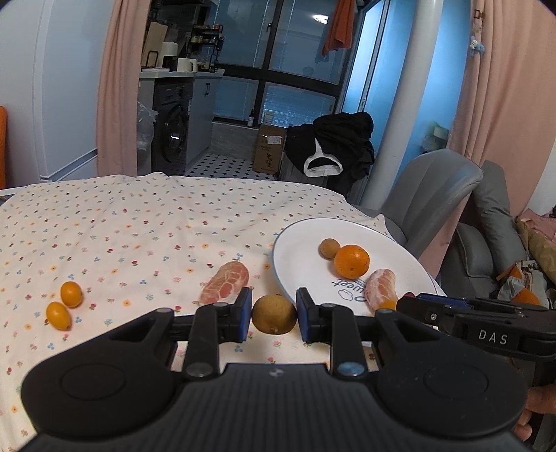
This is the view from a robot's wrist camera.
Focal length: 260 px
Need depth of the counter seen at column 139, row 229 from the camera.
314 millimeters.
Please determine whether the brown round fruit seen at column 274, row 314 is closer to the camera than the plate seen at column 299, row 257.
Yes.
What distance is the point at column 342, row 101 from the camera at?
2305 millimeters.
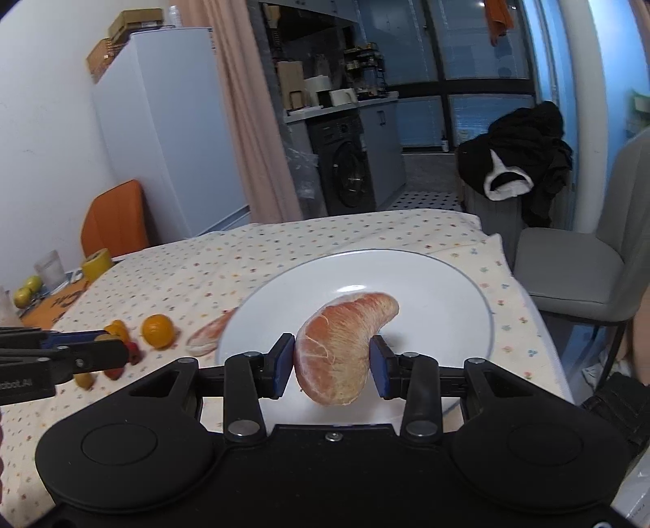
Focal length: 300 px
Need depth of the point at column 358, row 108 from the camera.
1913 millimeters.
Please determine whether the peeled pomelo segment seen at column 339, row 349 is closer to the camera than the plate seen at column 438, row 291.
Yes.
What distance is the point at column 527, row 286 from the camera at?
699 millimeters.
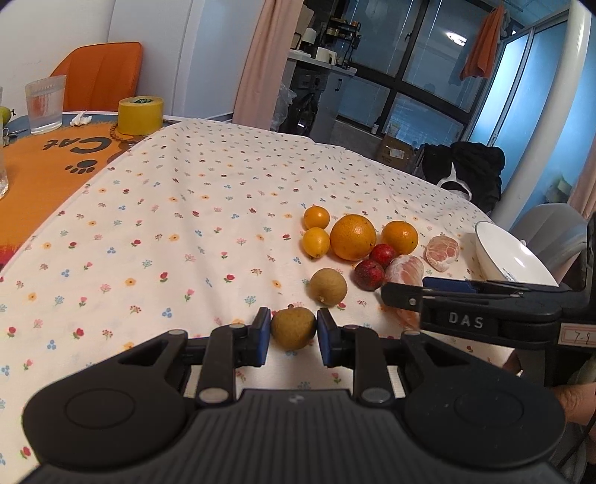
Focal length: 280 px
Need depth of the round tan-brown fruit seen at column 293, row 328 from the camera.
143 millimeters.
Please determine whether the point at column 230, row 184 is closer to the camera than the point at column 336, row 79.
Yes.
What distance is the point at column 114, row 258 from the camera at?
176 millimeters.
